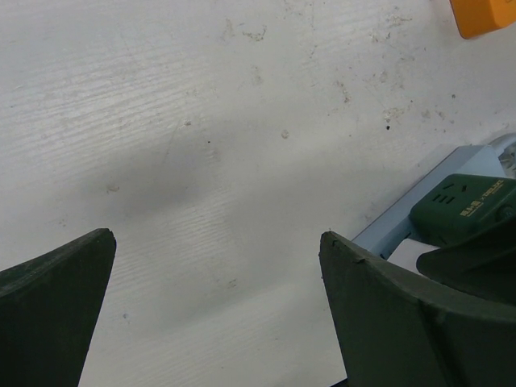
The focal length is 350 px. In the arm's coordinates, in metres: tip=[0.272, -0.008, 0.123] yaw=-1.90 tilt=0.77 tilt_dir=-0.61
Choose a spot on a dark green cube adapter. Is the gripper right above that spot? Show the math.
Dark green cube adapter: at (472, 201)
Going straight down, the gripper lands at: (181, 197)
Offset right in the image ≈ 0.195 m
Offset up in the image ≈ 0.001 m
Image right, in the arm's axes = (cos(yaw), sin(yaw)) = (cos(-1.90), sin(-1.90)) = (-0.323, -0.946)
Image up, in the arm's axes = (-sin(yaw), cos(yaw)) = (0.946, -0.323)
Move = offset right × image right + offset up × image up = 0.195 × (-0.323, -0.946) + 0.001 × (0.946, -0.323) = (-0.062, -0.185) m
New position = tip + move = (0.272, -0.008) + (-0.062, -0.185) = (0.210, -0.193) m
Length of the move = √((-0.062)² + (-0.185)²) = 0.195 m
Lined up (within 0.02 m)? 0.195 ≥ 0.02, so no
